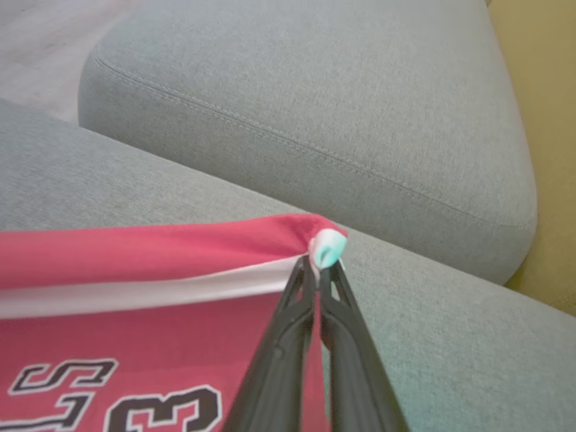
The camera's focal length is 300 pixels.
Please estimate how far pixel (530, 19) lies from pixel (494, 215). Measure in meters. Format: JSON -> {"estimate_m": 0.563}
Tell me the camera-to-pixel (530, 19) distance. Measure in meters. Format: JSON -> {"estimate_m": 0.576}
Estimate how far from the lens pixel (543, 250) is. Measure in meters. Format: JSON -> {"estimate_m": 0.321}
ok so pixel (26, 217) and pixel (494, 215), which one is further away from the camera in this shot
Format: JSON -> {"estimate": "pixel (494, 215)"}
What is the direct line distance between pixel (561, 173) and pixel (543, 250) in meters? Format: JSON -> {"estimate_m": 0.103}
